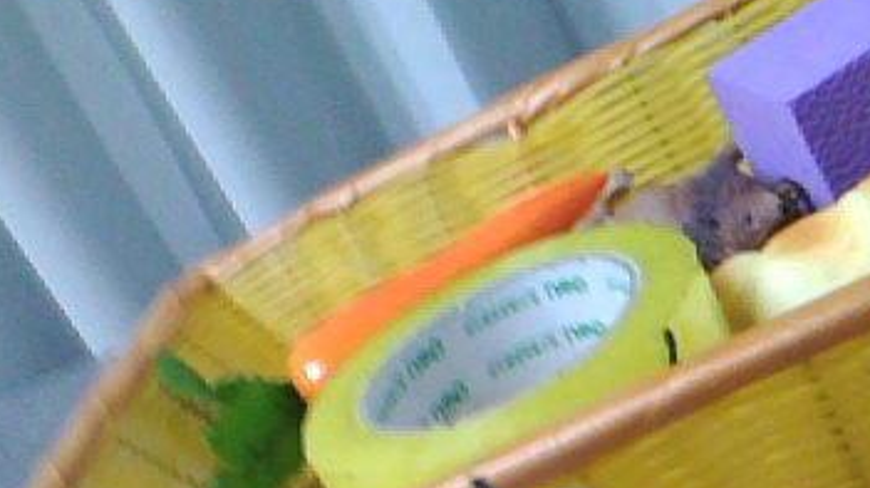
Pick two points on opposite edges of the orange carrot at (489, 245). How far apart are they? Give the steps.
True size: about 13.7 cm
Opposite edges: (292, 375), (602, 171)
Size in pixels = sqrt((602 - 292)^2 + (375 - 171)^2) = 371 px
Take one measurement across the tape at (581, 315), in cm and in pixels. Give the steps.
True size: about 10.9 cm
Opposite edges: (305, 453), (695, 258)
Size in pixels = sqrt((695 - 305)^2 + (453 - 258)^2) = 436 px
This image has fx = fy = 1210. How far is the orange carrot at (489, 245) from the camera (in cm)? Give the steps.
Depth = focal length * true size / size in pixels = 1210 * 13.7 / 371 = 44.7 cm
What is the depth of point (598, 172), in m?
0.464
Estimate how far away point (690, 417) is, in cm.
22.4
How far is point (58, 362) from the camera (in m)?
0.765
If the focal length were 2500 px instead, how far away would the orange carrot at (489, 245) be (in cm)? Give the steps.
Depth = focal length * true size / size in pixels = 2500 * 13.7 / 371 = 92.3 cm
